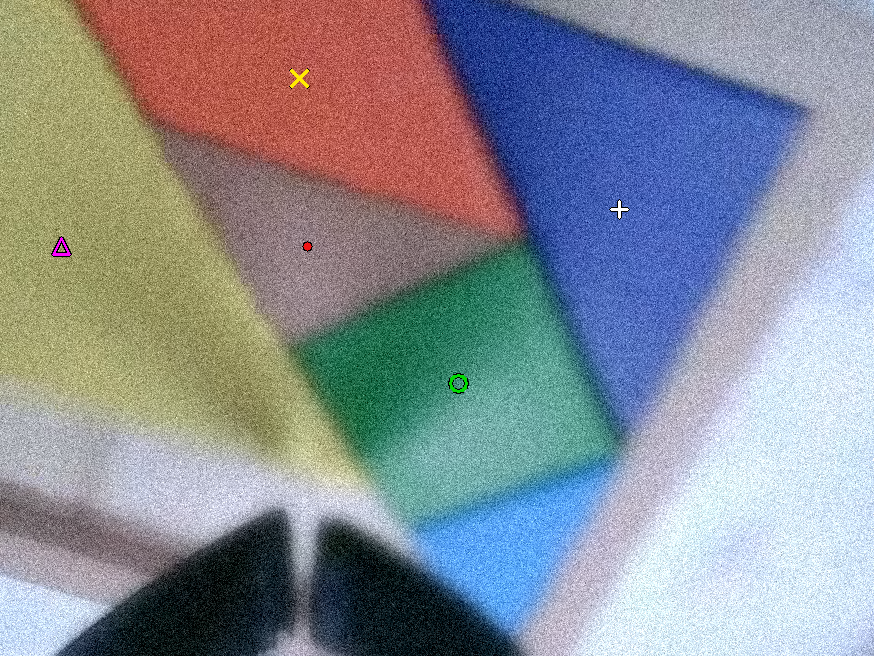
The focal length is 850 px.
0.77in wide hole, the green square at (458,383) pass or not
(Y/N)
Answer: N.
